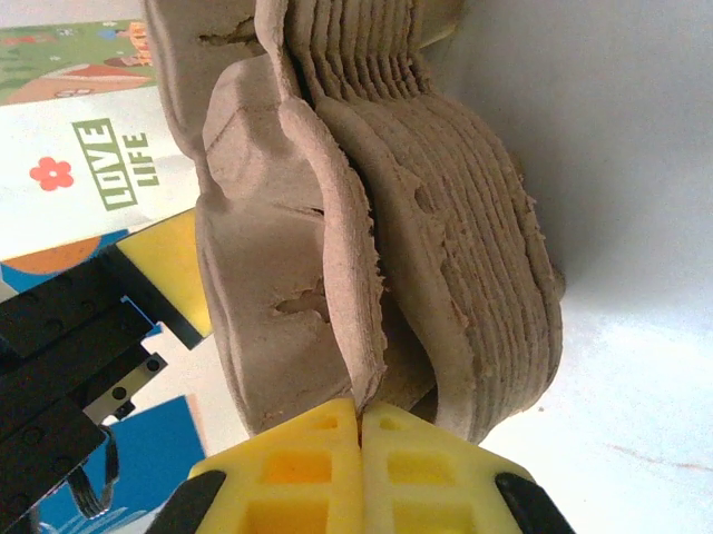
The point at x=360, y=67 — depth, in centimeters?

Roughly 12.0 cm.

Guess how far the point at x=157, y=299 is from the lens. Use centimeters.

Roughly 19.8 cm.

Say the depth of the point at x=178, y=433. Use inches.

Roughly 30.3 in.

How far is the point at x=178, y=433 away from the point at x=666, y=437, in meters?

Roughly 0.790 m.

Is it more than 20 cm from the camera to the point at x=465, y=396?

No.

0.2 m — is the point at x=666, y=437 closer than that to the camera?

Yes.

